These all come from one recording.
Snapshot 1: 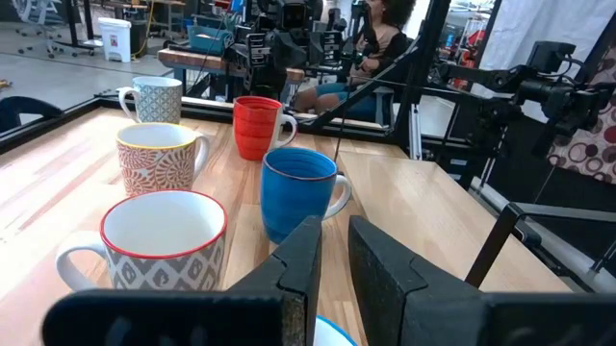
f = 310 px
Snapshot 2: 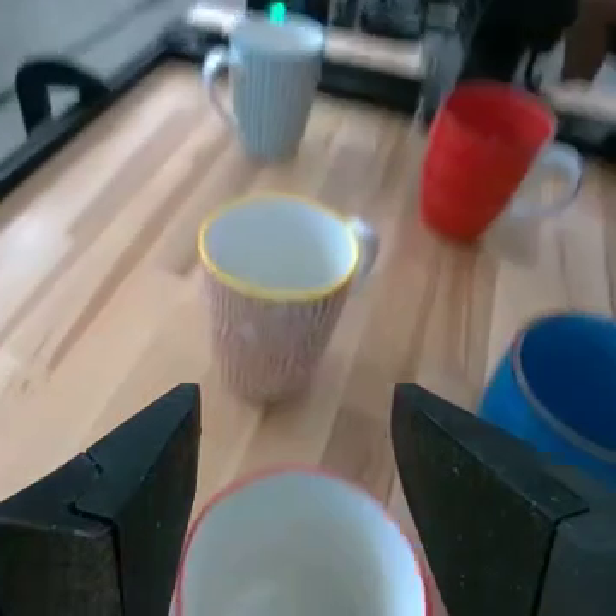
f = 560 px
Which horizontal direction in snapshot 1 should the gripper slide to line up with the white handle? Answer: left
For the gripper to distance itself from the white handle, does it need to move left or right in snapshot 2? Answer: left
